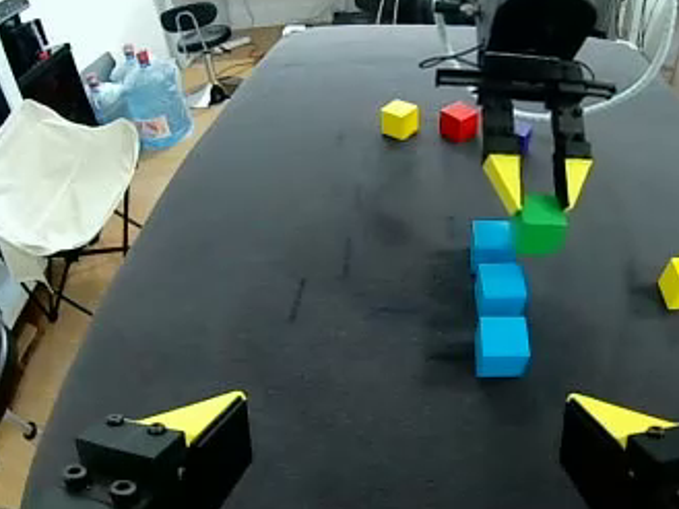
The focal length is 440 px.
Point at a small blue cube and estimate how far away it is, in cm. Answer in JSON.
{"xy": [500, 334], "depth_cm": 26.7}
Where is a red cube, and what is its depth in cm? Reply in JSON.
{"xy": [459, 120], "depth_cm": 44.7}
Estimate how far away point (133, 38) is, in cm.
211.1
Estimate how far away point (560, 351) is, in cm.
28.9
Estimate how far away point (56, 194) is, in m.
1.053
